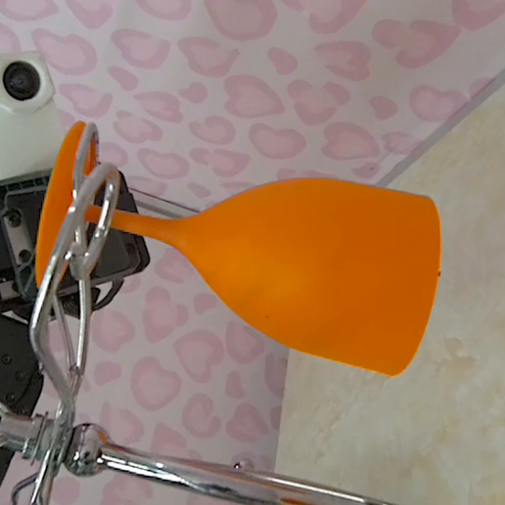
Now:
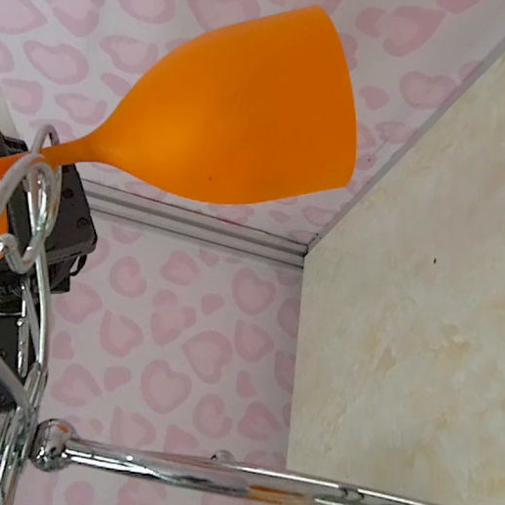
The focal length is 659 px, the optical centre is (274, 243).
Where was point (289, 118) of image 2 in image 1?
moved
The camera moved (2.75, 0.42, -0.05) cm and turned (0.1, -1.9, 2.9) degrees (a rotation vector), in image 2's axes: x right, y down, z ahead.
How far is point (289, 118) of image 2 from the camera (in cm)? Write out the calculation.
Same point in image 1: it moved, so can't triangulate
Depth by eye ≈ 29.8 cm
